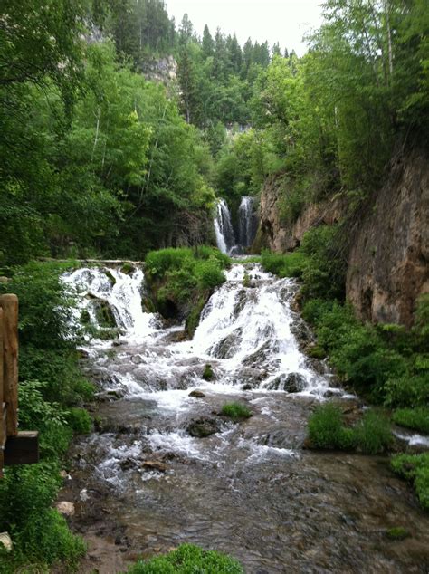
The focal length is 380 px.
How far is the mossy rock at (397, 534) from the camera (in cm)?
461.7
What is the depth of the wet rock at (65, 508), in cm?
493.4
